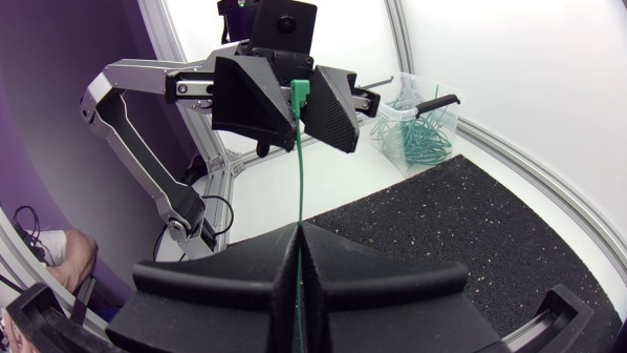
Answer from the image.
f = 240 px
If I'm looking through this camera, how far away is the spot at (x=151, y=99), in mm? 1612
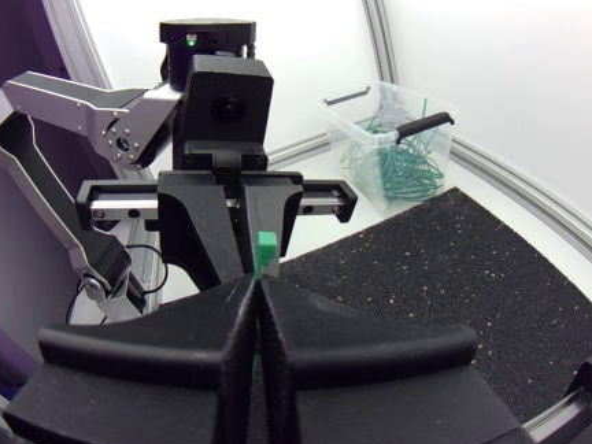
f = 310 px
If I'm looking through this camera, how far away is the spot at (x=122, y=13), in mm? 510
